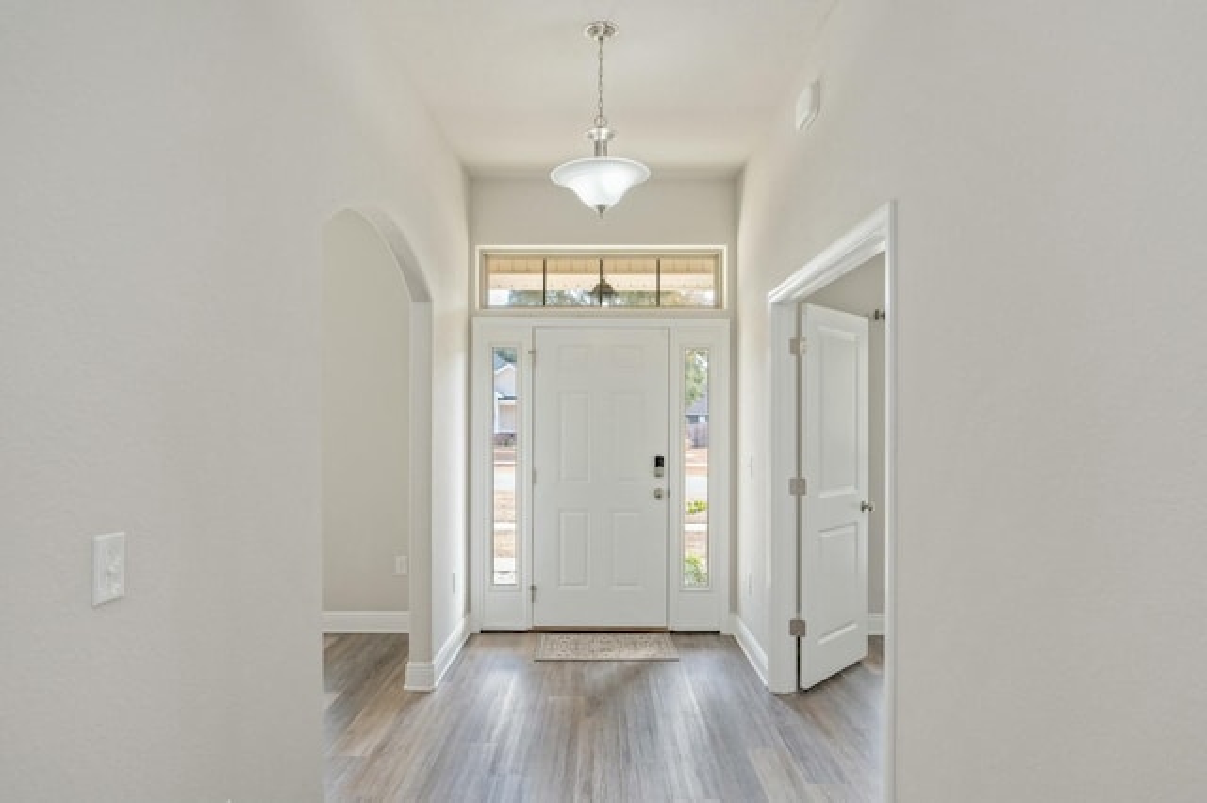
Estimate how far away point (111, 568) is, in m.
1.313
